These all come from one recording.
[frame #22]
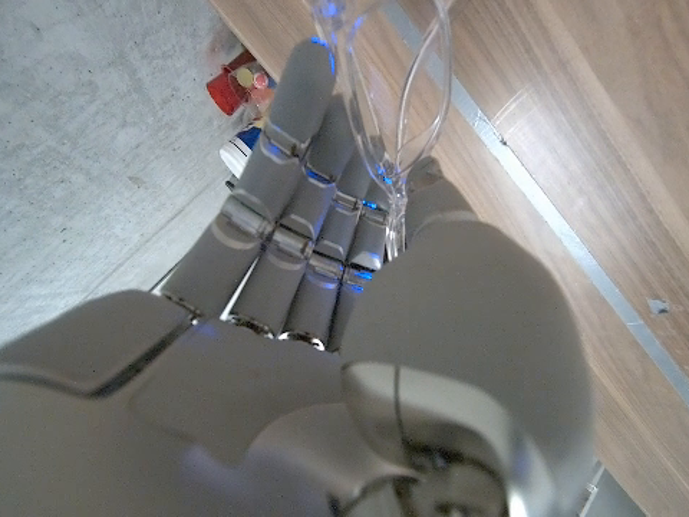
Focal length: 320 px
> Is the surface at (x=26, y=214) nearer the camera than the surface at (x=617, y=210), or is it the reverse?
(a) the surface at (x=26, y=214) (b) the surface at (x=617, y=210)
b
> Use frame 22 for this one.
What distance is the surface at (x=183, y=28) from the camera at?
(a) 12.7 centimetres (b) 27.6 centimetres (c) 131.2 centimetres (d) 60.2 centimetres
d
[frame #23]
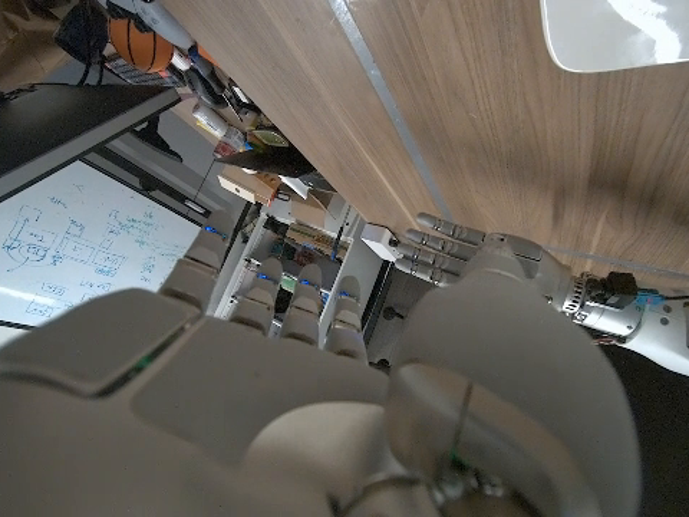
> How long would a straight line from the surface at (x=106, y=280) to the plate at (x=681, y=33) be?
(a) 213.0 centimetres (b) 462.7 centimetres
a
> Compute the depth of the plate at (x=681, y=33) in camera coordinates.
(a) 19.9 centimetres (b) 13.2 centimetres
a
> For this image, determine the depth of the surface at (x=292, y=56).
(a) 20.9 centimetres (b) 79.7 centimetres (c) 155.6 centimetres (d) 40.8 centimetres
d
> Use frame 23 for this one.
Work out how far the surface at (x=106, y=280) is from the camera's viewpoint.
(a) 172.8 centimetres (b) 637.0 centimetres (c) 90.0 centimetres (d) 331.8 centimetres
a
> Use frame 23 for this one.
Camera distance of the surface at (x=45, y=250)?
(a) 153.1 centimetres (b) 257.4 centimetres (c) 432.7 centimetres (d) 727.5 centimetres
a
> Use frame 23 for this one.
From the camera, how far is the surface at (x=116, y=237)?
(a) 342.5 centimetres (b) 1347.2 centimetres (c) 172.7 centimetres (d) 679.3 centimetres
c
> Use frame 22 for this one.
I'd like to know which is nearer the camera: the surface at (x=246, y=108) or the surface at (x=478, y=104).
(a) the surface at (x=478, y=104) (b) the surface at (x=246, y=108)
a
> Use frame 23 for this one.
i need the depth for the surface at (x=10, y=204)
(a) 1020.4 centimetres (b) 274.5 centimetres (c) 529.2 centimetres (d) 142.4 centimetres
d
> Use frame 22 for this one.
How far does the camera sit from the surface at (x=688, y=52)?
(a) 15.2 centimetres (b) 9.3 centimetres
a
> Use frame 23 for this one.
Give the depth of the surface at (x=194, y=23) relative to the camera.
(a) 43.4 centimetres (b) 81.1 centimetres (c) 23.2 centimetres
a
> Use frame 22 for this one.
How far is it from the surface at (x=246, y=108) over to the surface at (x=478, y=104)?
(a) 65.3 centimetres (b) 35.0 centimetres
a
